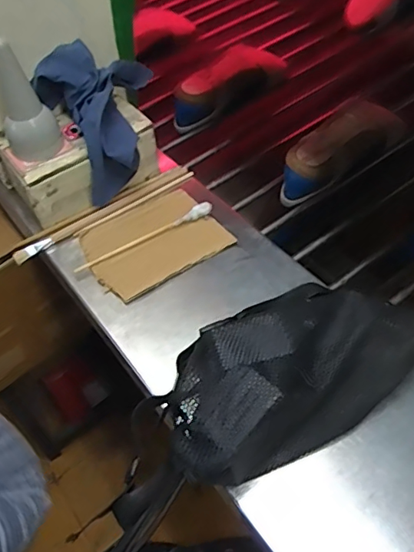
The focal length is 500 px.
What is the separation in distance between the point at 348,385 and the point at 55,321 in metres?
0.625

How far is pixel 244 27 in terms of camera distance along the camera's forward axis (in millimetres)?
1182

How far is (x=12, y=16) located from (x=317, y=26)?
845 millimetres

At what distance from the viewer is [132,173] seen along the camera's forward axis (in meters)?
0.702

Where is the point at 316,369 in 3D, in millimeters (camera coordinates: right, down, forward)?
(101, 86, 481)

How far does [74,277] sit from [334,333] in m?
0.334

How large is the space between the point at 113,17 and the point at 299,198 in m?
0.377

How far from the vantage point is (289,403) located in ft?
1.485

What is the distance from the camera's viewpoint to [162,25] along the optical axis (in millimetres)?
1037

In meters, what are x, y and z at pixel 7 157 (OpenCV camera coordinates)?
(-0.273, -0.164, 0.670)

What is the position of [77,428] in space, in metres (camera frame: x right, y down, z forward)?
(-0.332, 0.385, 1.315)

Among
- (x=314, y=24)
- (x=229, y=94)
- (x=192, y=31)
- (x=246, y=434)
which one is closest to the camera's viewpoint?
(x=246, y=434)

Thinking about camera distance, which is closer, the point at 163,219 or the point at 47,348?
the point at 163,219

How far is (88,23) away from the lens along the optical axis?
674 millimetres

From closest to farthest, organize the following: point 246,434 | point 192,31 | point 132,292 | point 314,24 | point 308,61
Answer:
point 246,434 < point 132,292 < point 308,61 < point 192,31 < point 314,24

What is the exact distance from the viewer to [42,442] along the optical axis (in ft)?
4.288

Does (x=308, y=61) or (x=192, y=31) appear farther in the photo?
(x=192, y=31)

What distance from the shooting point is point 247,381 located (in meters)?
0.451

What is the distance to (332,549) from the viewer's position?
1.472 feet

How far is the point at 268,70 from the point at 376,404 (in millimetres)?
674

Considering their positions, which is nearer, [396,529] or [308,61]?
[396,529]

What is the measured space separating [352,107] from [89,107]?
411 mm

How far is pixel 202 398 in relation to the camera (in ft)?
1.494
